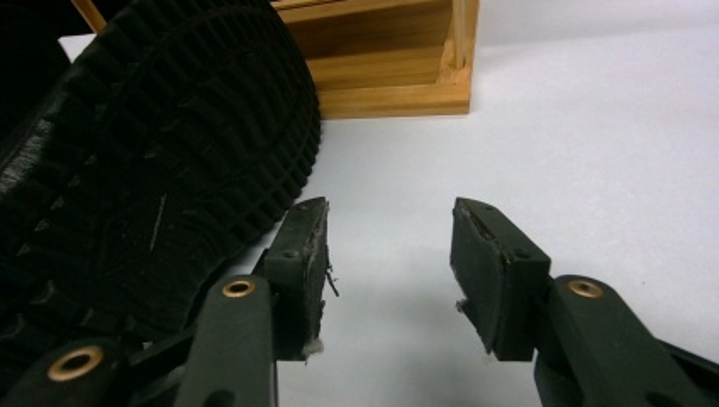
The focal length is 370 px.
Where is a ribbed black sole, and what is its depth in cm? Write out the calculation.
Pixel: (156, 167)
Endpoints: (41, 112), (216, 267)
Apparent size = sqrt((216 - 41)^2 + (267 - 112)^2) = 234 px
Real size: about 7.9 cm
Distance from the camera = focal length * real size / apparent size = 370 * 7.9 / 234 = 12.5 cm
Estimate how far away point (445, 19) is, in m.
0.296
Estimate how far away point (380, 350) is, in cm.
13.2
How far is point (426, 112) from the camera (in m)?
0.219
